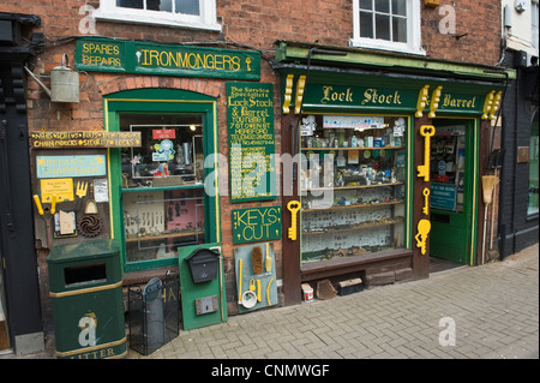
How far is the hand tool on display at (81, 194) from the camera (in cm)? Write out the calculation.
Endpoints: (82, 180), (79, 209)
True size ≈ 32.6 cm
Size in the image = √((82 − 79)² + (209 − 180)²) = 29 px
Focal length ≈ 370 px
Depth = focal length × true size ÷ size in the image = 370 × 32.6 ÷ 29 = 415.9 cm
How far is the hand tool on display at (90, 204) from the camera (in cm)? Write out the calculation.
Endpoints: (91, 197), (91, 214)
True size ≈ 20.2 cm
Size in the image = 214 − 197 = 17 px
Depth = focal length × true size ÷ size in the image = 370 × 20.2 ÷ 17 = 439.6 cm
